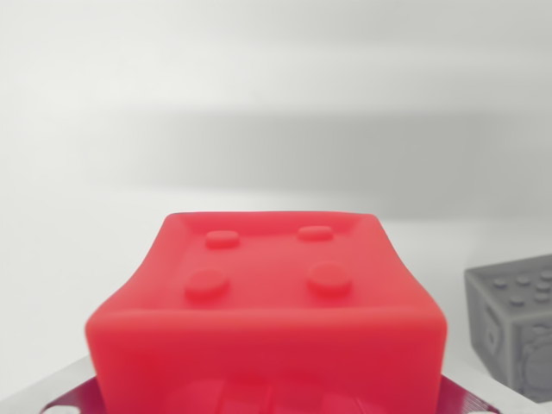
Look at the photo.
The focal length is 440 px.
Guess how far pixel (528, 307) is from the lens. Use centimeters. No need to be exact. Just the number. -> 22
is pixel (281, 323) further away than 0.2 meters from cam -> no
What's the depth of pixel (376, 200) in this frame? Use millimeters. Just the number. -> 248
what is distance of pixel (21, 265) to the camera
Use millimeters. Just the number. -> 261
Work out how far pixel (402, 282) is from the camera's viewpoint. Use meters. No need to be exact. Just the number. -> 0.08
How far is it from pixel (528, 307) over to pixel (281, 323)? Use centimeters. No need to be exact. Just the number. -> 20
